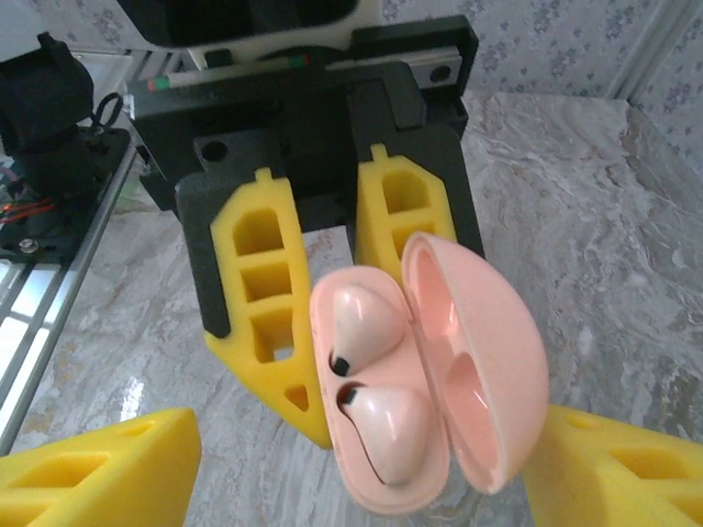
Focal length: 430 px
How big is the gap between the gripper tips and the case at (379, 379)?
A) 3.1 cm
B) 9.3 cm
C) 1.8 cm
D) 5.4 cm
C
